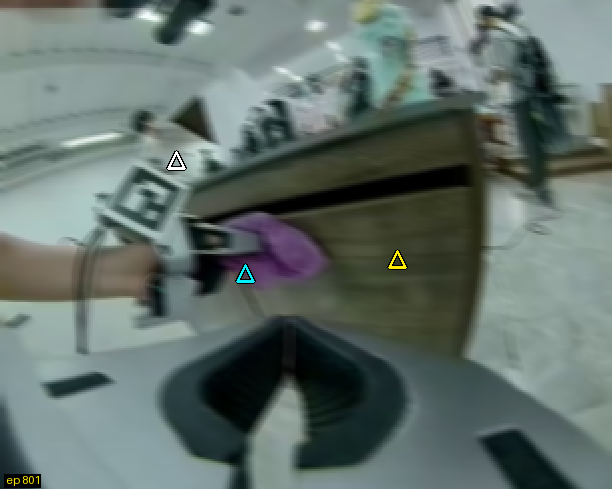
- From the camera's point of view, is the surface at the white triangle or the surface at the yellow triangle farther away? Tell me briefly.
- The surface at the white triangle is deeper.
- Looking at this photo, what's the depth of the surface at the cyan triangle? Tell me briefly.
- About 27.6 cm from the camera.
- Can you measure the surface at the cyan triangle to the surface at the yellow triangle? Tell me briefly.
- They're about 20.0 cm apart.
